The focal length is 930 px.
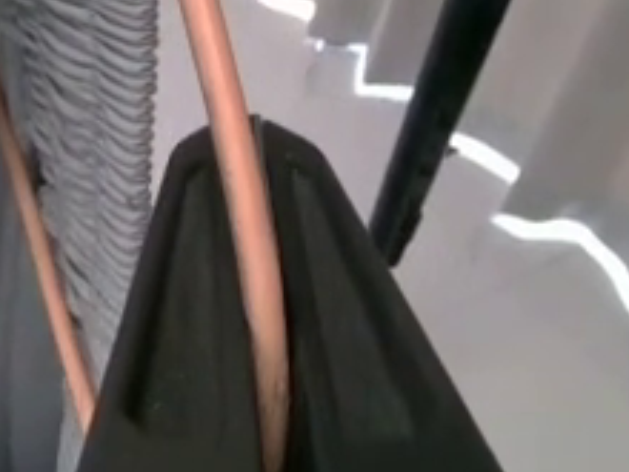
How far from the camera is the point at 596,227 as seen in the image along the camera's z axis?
158.9 centimetres

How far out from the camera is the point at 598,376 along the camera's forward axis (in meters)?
1.44

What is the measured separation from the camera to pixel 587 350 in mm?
1473

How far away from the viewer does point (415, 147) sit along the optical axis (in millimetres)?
752

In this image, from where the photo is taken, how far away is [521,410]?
1368mm

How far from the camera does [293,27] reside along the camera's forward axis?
1.91m

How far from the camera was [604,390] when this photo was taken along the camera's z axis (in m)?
1.43

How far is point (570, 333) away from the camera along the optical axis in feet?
4.88

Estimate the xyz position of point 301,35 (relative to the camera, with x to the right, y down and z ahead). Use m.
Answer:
(-0.029, -0.411, 1.888)

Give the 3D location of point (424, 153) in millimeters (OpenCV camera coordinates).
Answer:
(85, -67, 754)

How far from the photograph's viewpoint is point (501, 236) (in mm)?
1606
